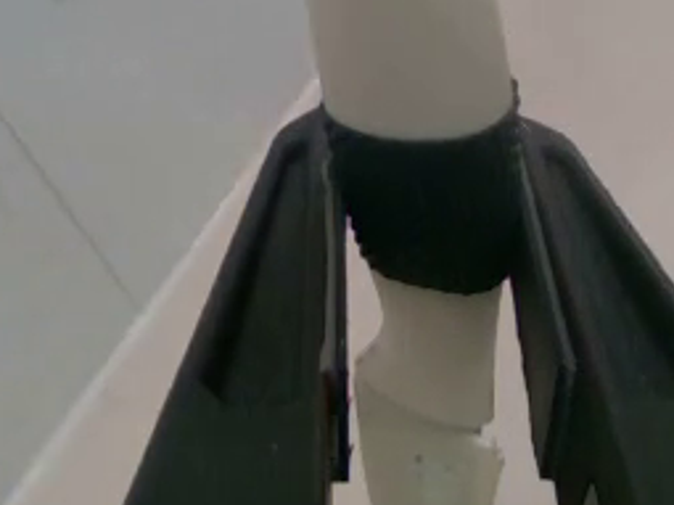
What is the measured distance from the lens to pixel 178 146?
768mm

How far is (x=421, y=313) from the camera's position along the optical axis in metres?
0.115

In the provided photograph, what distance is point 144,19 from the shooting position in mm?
715

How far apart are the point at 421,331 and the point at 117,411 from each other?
60.7cm

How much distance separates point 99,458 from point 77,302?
0.408 feet

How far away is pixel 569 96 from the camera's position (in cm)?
77.9

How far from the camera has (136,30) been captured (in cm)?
70.8

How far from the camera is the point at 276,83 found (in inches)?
34.58

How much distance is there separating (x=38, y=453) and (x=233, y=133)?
337 millimetres

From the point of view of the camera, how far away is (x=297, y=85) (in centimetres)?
90.4

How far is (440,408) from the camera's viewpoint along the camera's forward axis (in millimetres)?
132

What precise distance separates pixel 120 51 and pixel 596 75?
430 mm

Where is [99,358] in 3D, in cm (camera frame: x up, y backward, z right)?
(-8.7, -72.1, -19.6)

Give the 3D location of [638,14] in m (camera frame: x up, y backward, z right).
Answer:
(0.239, -0.838, 0.302)

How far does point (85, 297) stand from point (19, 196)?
0.346 ft

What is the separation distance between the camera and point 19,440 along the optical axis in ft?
2.183

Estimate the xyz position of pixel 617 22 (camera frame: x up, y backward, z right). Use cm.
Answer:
(23.0, -83.9, 28.1)
